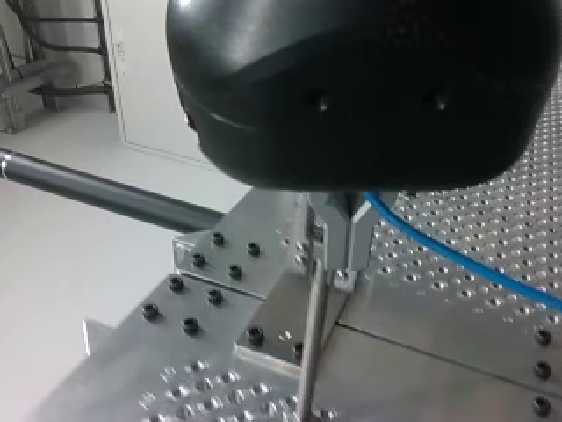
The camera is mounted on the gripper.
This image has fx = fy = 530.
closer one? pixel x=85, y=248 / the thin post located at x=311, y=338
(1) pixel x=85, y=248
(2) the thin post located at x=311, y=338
2
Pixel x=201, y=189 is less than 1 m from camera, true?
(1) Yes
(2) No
2
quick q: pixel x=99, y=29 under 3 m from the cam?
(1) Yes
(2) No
1
